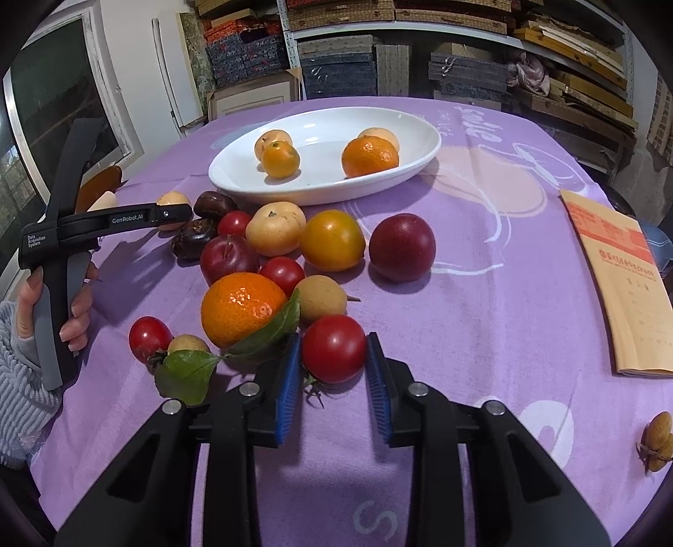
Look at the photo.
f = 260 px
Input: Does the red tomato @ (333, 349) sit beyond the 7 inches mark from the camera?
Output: No.
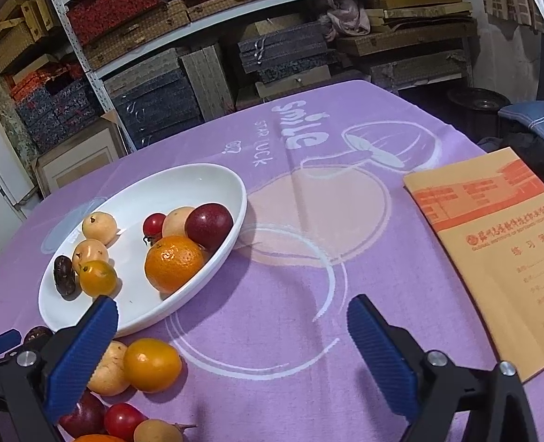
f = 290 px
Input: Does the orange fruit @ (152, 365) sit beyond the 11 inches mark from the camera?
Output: No.
